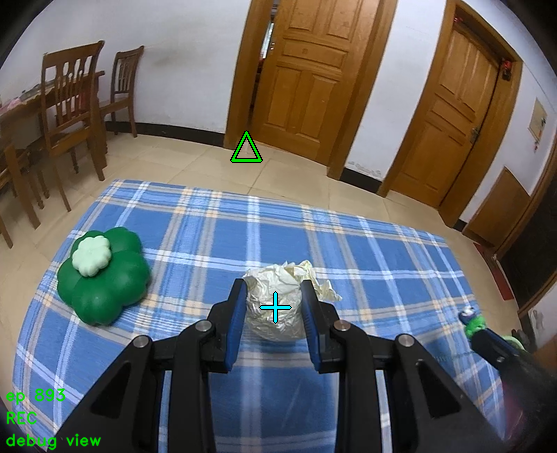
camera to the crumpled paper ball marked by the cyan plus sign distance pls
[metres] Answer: 0.10
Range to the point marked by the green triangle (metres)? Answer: 1.77
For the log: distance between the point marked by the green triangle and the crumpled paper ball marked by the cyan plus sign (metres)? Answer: 1.86
